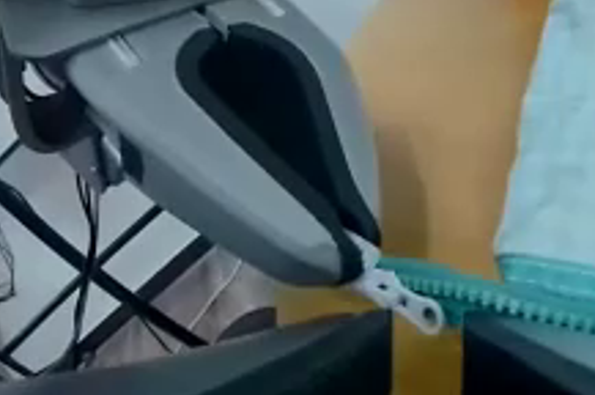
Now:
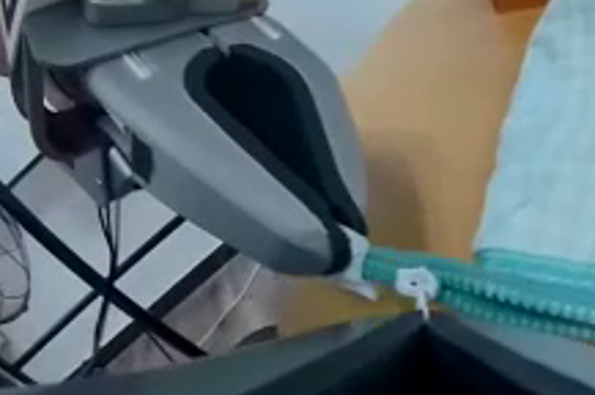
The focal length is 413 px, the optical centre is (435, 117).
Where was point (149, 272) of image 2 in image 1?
[135, 256]
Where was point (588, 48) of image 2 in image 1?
out of view
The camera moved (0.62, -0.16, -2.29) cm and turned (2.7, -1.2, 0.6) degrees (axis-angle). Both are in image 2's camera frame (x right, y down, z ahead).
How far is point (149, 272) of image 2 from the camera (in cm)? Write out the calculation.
Same point in image 1: (135, 256)
Lens distortion: too large to triangulate
Depth by eye ≈ 140.6 cm
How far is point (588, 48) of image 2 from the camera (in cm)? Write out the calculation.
Same point in image 1: out of view, so can't triangulate
Depth by eye ≈ 18.8 cm
